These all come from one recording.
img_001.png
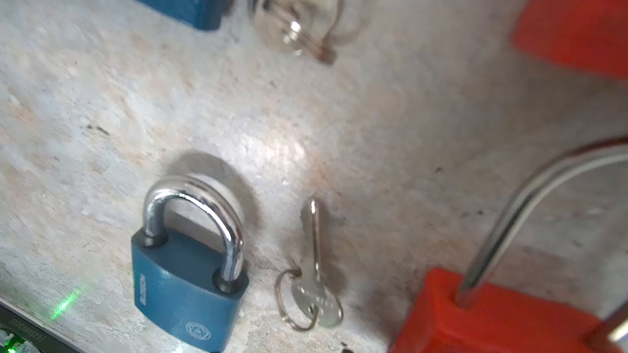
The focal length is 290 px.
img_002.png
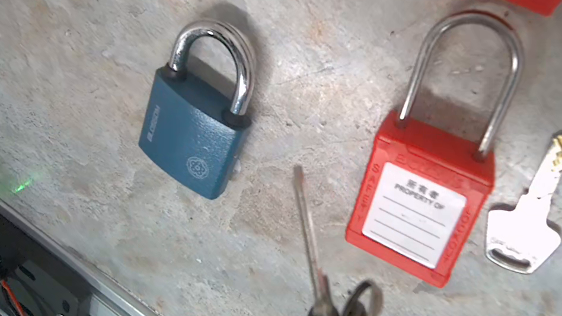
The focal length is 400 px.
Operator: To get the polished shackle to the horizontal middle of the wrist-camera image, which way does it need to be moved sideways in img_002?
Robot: Left
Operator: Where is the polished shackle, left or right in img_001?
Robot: Left
